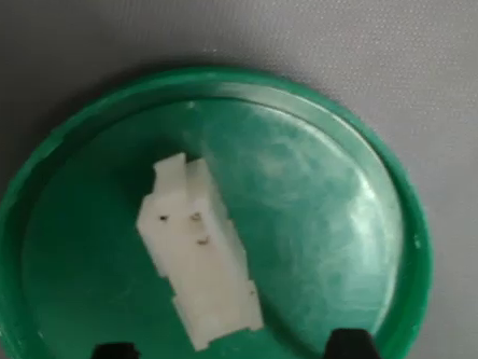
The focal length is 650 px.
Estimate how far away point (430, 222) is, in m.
0.137
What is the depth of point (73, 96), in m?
0.127
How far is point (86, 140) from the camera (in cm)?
12.6
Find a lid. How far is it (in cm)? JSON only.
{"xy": [333, 197], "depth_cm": 13.1}
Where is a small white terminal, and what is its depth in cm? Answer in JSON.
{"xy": [198, 253], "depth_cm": 11.0}
